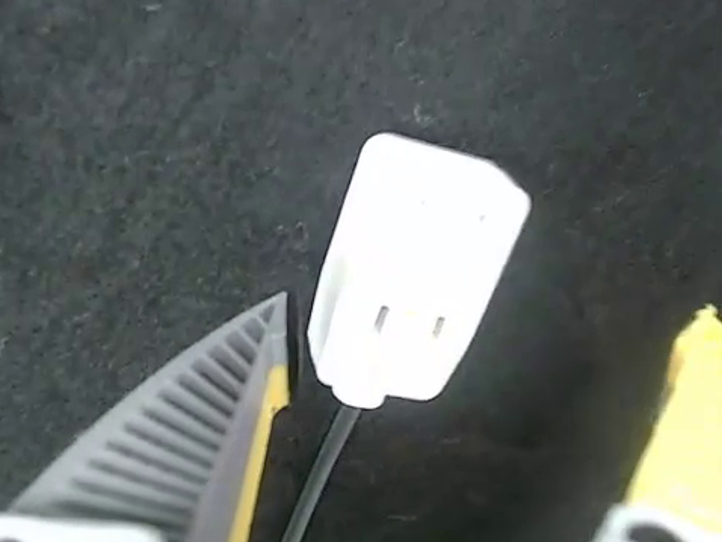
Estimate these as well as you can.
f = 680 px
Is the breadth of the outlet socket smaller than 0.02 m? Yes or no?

No

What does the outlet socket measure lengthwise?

Approx. 0.055 m

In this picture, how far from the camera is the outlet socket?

Approx. 0.126 m

